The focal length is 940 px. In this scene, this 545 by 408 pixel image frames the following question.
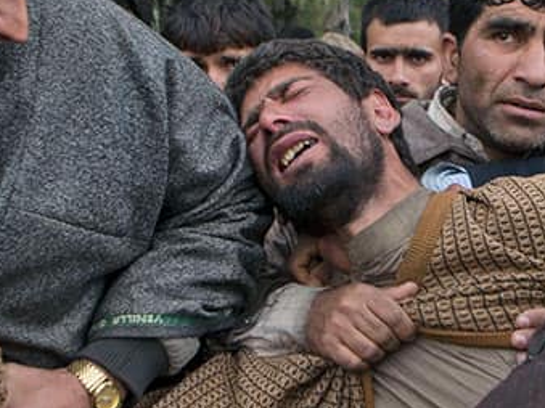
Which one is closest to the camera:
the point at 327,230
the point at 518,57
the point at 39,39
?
the point at 39,39

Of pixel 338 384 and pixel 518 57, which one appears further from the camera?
pixel 518 57

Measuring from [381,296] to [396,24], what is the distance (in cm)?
268

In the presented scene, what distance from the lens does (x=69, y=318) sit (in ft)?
6.00

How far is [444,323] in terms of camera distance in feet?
5.96

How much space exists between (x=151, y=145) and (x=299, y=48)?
699 millimetres

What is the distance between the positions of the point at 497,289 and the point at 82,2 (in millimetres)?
1000

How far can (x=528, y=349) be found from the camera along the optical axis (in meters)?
1.55

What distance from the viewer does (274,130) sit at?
2181 mm

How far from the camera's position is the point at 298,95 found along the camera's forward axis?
2.27 metres

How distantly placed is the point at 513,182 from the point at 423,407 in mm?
538

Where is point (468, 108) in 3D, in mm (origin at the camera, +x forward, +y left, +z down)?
(2832, -606, -294)

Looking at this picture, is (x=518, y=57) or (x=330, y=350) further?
(x=518, y=57)

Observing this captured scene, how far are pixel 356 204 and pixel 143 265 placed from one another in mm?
533

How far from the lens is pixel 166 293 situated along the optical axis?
1.81 meters

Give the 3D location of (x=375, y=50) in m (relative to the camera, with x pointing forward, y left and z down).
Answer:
(4.33, -0.48, -0.72)

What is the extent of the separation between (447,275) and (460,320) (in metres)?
0.11

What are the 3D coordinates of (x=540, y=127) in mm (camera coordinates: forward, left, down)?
(2698, -795, -225)

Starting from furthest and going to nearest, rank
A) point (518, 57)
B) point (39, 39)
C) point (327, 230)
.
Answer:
point (518, 57) > point (327, 230) > point (39, 39)

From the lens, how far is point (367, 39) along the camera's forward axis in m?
4.41

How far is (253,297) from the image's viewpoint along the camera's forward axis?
2.15m

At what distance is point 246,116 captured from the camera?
7.71ft
